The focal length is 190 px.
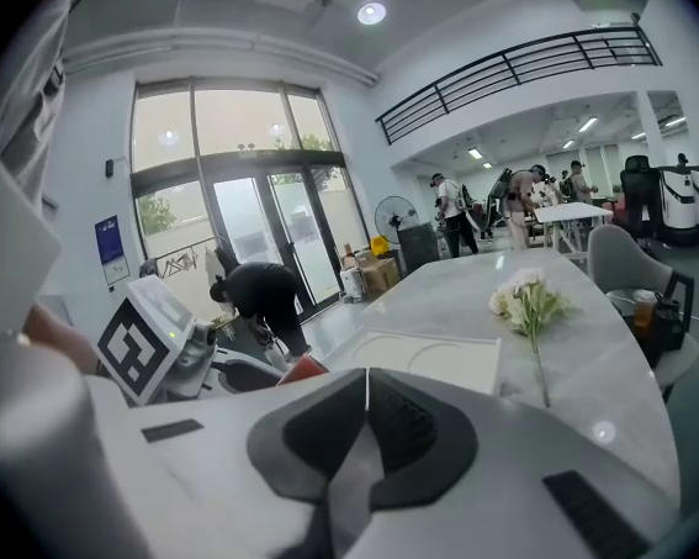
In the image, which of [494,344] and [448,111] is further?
[448,111]

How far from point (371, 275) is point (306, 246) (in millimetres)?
1169

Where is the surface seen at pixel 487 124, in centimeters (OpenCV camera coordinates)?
(239.1, -279.2, 219.1)

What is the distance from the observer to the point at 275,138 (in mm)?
2635

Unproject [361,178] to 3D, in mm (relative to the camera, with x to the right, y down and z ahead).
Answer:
(215, -1971, 3351)

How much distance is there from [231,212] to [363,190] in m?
2.346

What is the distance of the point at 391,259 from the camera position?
291.7cm

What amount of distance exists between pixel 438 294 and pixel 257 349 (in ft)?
6.789

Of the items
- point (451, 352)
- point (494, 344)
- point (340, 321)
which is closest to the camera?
point (494, 344)

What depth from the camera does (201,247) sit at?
6.368 ft

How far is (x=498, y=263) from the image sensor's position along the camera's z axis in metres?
0.600

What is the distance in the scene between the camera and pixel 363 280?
9.382 feet

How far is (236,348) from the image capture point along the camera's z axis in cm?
181.5

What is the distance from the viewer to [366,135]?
3466mm

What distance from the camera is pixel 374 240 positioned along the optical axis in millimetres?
3484

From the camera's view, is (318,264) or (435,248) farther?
(435,248)

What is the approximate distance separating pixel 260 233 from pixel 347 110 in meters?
3.195

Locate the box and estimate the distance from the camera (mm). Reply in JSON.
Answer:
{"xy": [433, 362], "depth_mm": 215}

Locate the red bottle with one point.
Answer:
[301, 368]
